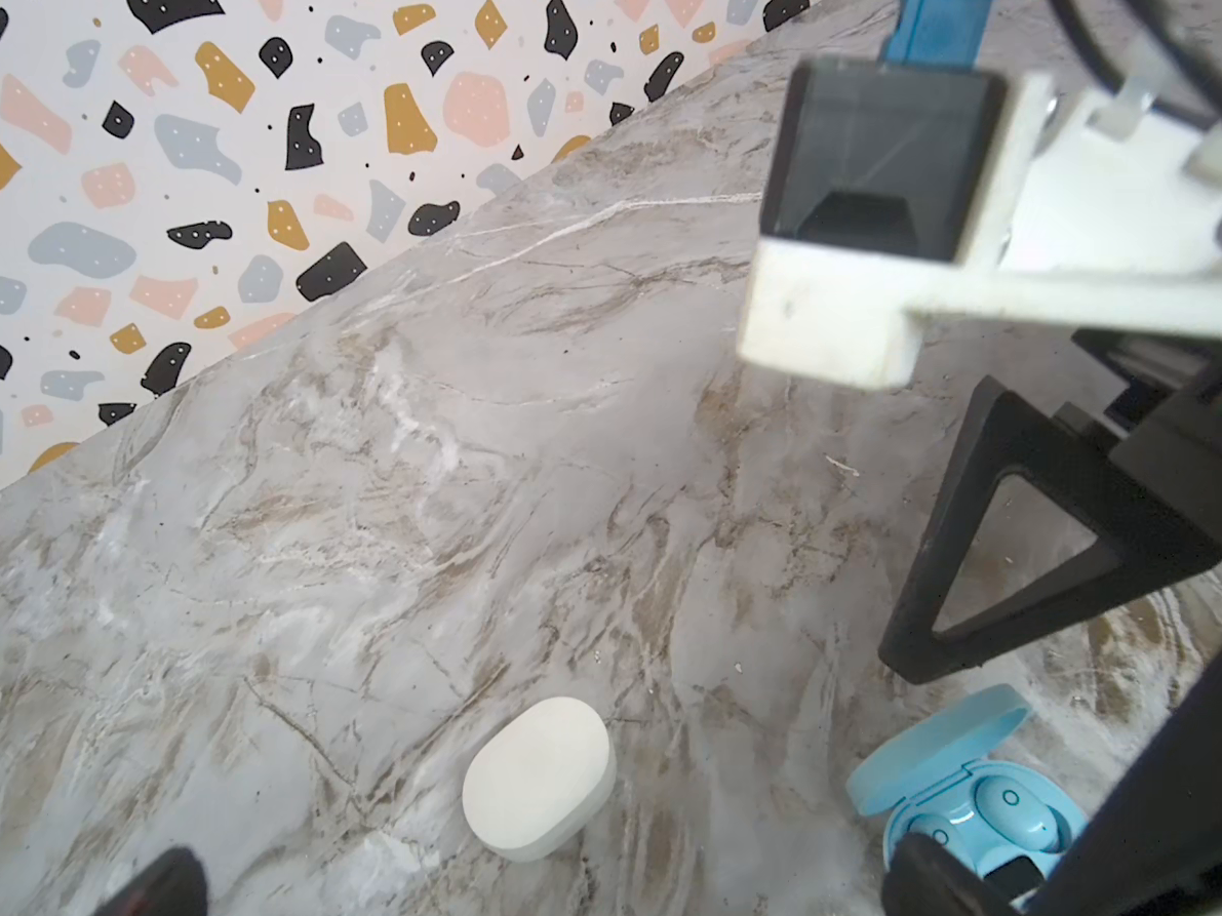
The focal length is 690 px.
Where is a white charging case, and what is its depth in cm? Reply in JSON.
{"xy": [545, 766], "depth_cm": 24.9}
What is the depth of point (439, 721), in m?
0.300
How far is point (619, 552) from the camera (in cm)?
33.0
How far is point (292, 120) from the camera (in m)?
0.510
